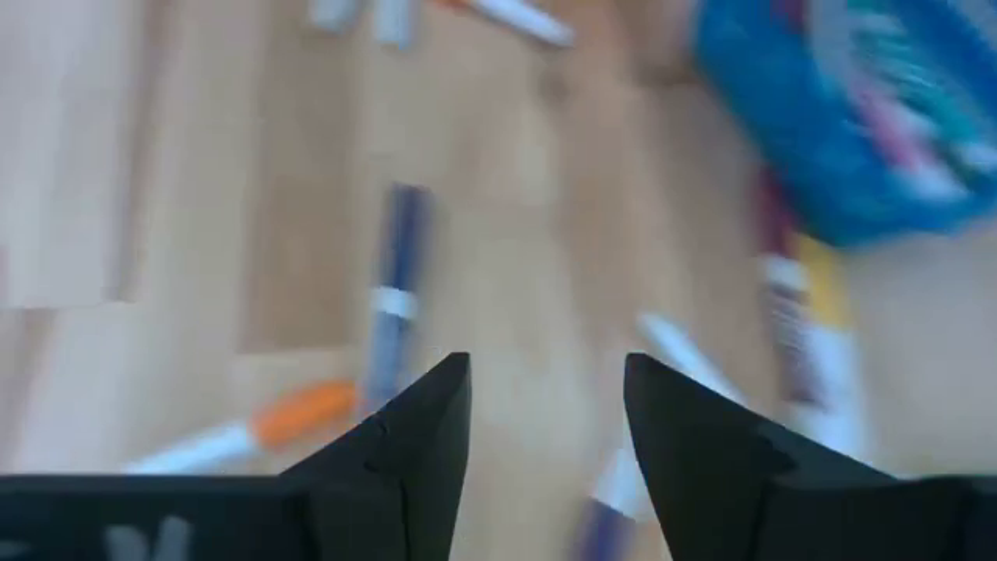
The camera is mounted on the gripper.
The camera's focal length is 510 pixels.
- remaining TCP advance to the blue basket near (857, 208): 8.6 cm
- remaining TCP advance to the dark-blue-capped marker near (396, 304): 9.1 cm
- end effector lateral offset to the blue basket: right: 12.0 cm
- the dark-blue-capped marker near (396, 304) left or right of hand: left
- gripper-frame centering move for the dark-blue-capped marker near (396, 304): left: 5.3 cm and down: 2.3 cm
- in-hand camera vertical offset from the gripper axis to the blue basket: up: 1.7 cm
